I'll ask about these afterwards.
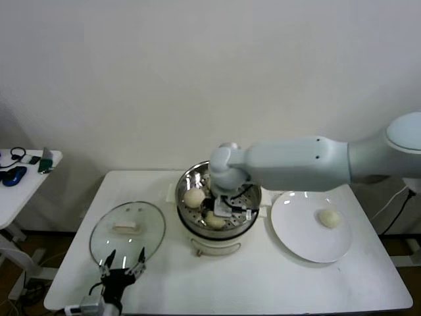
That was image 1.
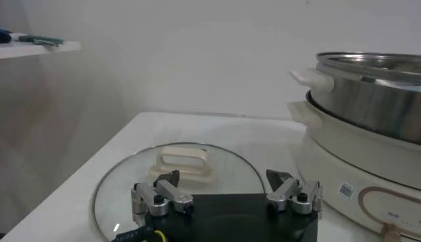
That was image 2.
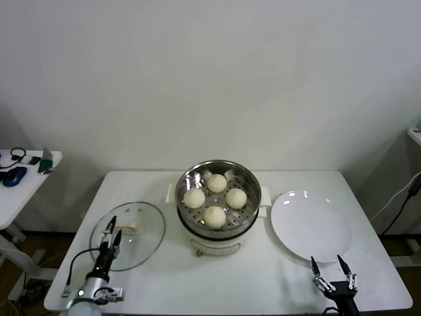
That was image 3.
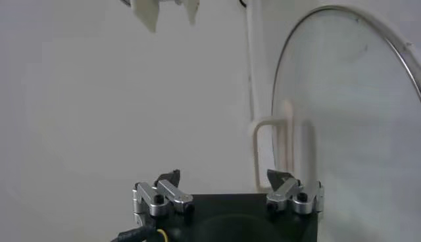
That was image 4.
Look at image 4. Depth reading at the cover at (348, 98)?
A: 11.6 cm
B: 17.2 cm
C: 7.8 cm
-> B
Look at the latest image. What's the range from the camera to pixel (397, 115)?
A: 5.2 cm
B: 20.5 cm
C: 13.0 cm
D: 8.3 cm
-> C
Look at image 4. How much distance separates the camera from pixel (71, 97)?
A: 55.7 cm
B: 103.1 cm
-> A
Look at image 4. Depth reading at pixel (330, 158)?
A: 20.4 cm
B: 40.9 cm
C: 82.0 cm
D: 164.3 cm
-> A
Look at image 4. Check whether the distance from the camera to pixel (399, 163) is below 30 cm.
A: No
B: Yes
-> B
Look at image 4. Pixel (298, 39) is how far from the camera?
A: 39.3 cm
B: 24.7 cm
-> B
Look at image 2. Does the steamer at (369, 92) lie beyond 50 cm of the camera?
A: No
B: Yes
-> A
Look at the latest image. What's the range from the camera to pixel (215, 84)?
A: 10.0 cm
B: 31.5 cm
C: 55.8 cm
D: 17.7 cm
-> C
